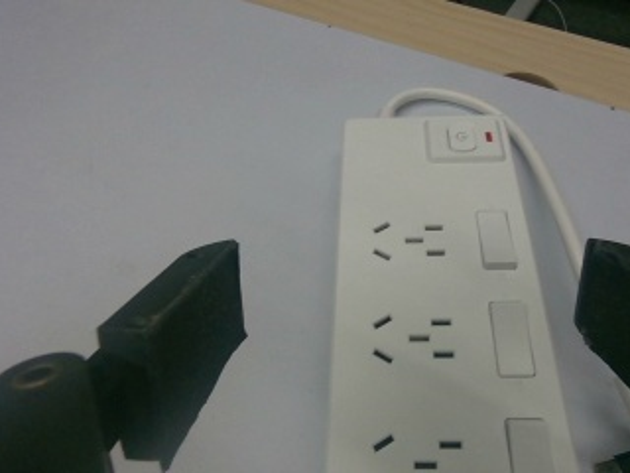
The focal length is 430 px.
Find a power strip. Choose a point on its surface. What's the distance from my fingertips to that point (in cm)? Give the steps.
Where the fingertips would meet: at (403, 260), depth: about 11.2 cm
Power strip: at (447, 405), depth: about 15.4 cm
Ahead = object depth - fingertip depth = 15.4 - 11.2 = 4.2 cm
Right of the fingertips: about 1.9 cm
Down from the fingertips: about 5.4 cm
Distance = sqrt(ahead^2 + right^2 + down^2) = sqrt(4.2^2 + 1.9^2 + 5.4^2) = 7.1 cm
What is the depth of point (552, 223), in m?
0.218
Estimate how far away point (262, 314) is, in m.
0.202
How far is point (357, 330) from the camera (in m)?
0.170
